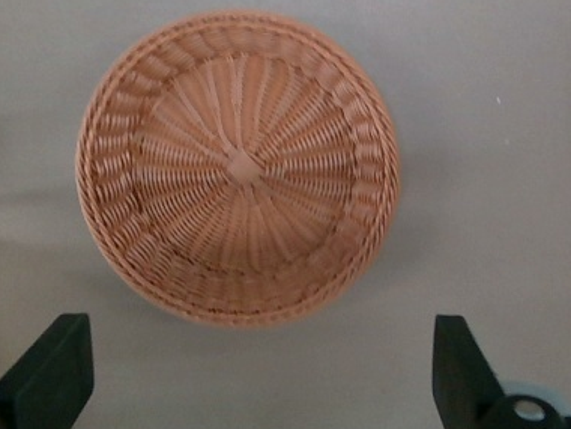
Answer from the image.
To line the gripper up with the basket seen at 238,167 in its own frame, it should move 5.6 centimeters left and 4.4 centimeters down.
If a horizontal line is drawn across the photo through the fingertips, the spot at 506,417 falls below it.
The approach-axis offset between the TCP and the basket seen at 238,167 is 40.3 centimeters.
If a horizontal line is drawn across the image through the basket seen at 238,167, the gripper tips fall below it.
